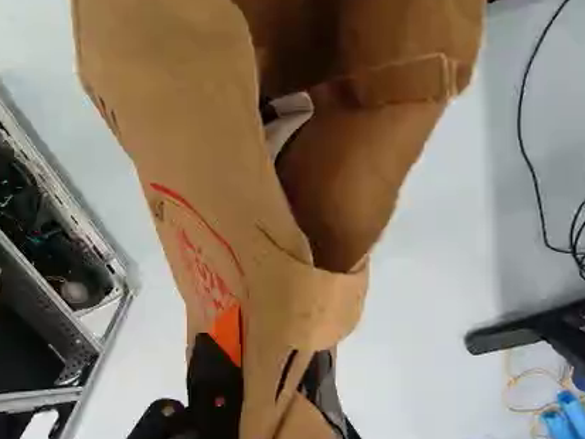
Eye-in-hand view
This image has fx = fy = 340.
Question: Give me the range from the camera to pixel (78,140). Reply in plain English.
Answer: Pixel (78,140) is at a depth of 0.694 m.

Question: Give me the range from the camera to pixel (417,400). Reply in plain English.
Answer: Pixel (417,400) is at a depth of 1.100 m.

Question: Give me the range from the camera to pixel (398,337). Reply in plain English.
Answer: Pixel (398,337) is at a depth of 0.999 m.

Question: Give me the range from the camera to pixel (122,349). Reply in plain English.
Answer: Pixel (122,349) is at a depth of 0.859 m.

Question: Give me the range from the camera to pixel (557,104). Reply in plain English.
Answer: Pixel (557,104) is at a depth of 0.843 m.

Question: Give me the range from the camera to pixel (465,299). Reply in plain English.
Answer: Pixel (465,299) is at a depth of 0.990 m.

